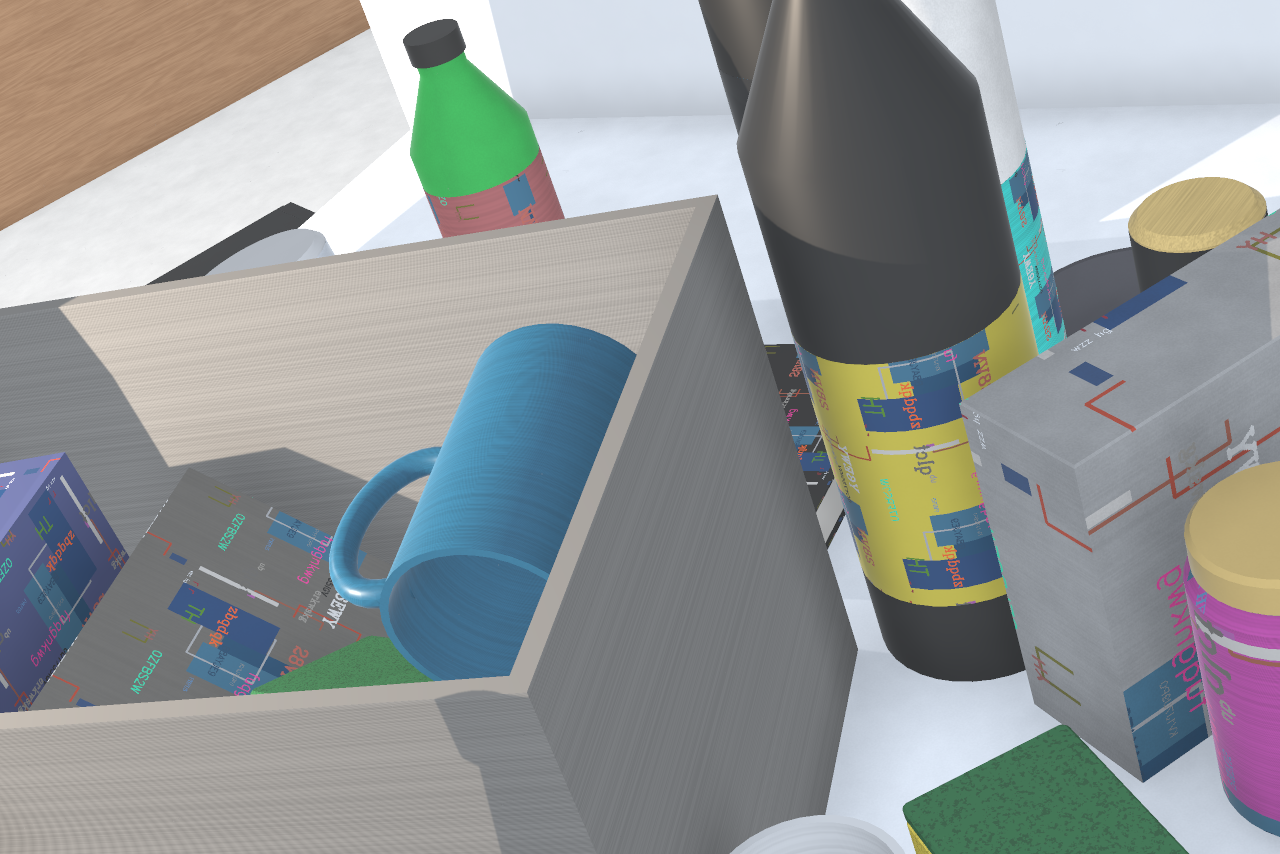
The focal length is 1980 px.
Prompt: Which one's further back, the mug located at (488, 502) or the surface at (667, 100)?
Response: surface at (667, 100)

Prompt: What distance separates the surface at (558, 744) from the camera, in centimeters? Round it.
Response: 52

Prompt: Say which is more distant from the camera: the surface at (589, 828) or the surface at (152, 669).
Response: surface at (152, 669)

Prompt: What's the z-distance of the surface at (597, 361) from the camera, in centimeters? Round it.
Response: 69

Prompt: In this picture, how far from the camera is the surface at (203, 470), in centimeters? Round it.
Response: 84

